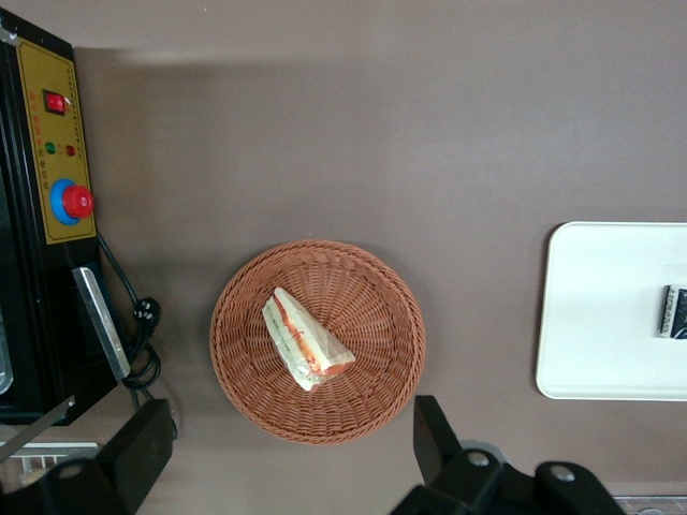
**Is this statement true or false: the sandwich is larger than the basket at <247, 343> in real life?**
false

**Suppose a gap were cut just big enough for the sandwich to drop through. Could the basket at <247, 343> be dropped through it?**
no

